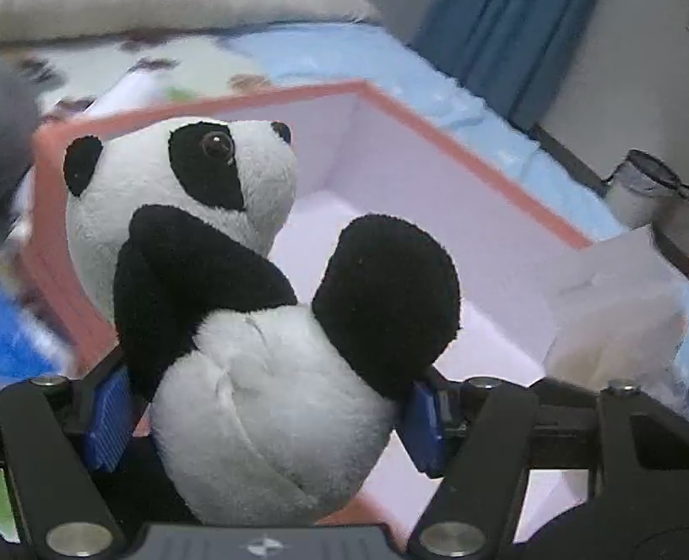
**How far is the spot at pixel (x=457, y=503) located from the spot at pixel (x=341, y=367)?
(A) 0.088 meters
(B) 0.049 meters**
(B)

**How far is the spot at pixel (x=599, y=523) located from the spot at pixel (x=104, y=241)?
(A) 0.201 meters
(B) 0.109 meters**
(B)

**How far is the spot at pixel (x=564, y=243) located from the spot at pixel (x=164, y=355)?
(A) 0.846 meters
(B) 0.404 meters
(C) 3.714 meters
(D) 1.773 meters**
(B)

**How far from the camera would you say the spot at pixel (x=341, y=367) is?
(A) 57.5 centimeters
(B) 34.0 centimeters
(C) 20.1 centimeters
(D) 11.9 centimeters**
(D)

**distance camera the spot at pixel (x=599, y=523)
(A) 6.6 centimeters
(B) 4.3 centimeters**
(A)

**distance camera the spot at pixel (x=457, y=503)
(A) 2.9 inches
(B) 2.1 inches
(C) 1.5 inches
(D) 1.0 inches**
(A)

